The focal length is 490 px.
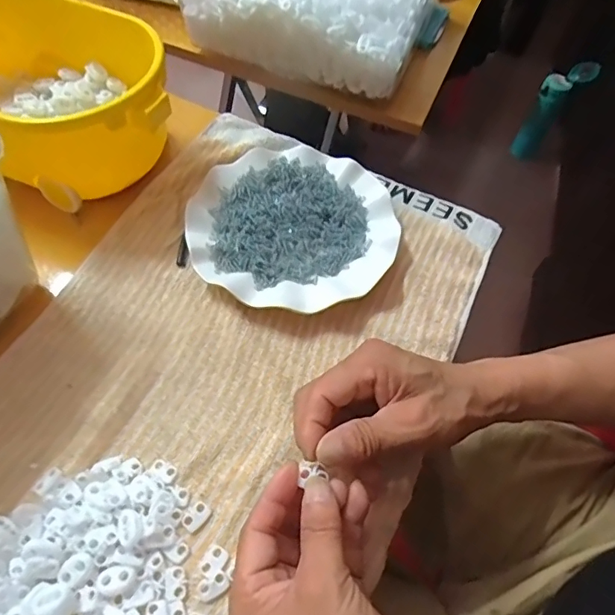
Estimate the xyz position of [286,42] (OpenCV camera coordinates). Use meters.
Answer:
(-0.023, -0.292, 0.537)

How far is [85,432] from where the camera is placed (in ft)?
1.13

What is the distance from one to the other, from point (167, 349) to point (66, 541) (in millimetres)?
144

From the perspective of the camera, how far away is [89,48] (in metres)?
0.48

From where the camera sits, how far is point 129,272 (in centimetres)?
41.6

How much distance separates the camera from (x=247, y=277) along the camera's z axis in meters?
0.41

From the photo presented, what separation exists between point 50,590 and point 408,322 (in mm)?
306

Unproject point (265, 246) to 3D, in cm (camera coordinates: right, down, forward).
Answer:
(-3.7, -5.3, 42.7)

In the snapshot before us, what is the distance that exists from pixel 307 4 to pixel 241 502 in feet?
1.58

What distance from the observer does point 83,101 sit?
0.47 metres

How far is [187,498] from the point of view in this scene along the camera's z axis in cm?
32.3

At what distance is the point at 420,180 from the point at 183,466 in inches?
45.86

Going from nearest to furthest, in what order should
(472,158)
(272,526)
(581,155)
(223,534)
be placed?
(272,526) → (223,534) → (581,155) → (472,158)

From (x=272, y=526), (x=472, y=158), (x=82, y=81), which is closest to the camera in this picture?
(x=272, y=526)

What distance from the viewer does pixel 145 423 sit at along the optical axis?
1.152 ft

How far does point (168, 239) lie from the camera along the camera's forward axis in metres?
0.45

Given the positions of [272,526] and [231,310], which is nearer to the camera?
[272,526]

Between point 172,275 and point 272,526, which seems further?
point 172,275

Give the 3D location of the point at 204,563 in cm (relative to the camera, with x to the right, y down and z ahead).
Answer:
(-6.4, 15.9, 30.3)

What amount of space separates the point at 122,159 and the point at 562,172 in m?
1.11

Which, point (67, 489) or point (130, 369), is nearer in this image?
point (67, 489)

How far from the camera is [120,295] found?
1.324 ft

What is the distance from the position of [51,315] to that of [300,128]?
97.1cm
